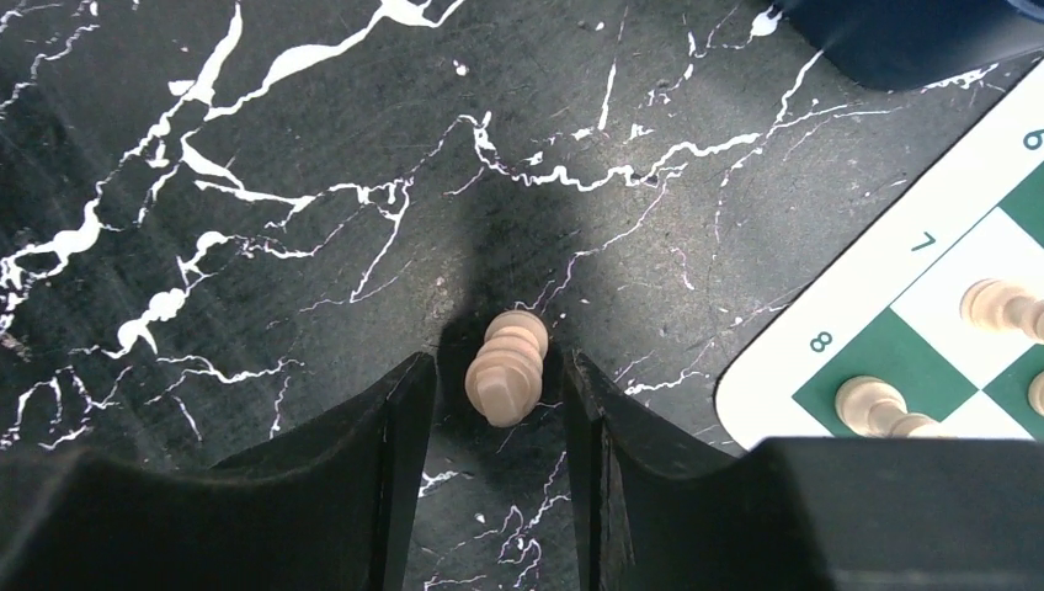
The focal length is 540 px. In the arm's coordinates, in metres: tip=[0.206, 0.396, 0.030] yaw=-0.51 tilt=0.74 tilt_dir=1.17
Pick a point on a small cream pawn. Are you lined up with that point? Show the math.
Small cream pawn: pixel (868, 403)
Spot straight below the gripper: (494, 364)
Gap right in the image ~ 0.102 m
Gap up in the image ~ -0.010 m
Image right, in the arm's axes = (cos(yaw), sin(yaw)) = (cos(-0.51), sin(-0.51)) = (0.873, -0.488)
Image up, in the arm's axes = (-sin(yaw), cos(yaw)) = (0.488, 0.873)
Move = gap right * image right + gap up * image up = 0.102 * (0.873, -0.488) + (-0.010) * (0.488, 0.873) = (0.084, -0.059) m
New position = tip + move = (0.206, 0.396) + (0.084, -0.059) = (0.290, 0.337) m
Distance to move = sqrt(0.084**2 + (-0.059)**2) = 0.103 m
Lined up (within 0.02 m)? 0.103 >= 0.02, so no
